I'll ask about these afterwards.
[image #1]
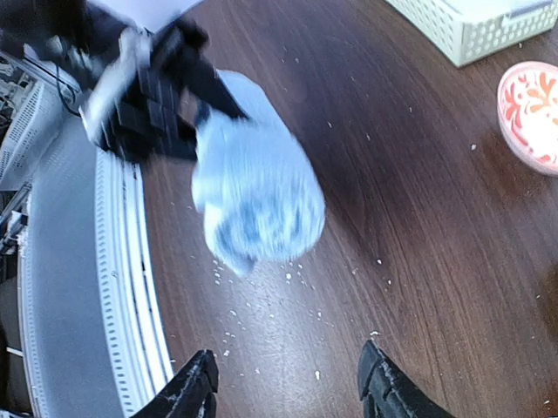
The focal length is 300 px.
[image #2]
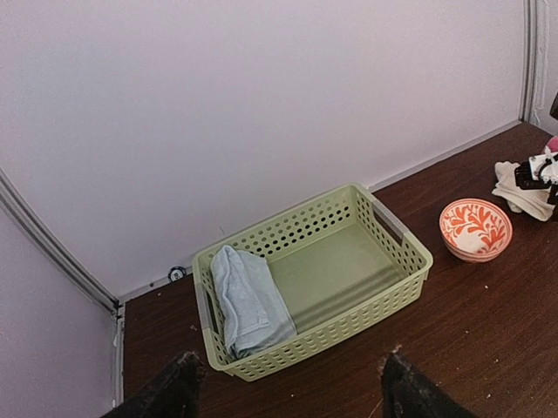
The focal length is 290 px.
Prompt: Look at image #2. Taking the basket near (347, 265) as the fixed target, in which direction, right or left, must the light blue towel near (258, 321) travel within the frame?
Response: Right

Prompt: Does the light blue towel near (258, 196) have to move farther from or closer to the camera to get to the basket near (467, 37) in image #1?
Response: Farther

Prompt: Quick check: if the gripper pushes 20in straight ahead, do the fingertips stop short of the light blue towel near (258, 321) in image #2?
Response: No

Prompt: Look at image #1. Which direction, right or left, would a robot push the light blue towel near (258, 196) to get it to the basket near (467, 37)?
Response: Right

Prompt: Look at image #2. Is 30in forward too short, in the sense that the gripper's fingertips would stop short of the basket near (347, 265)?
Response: No

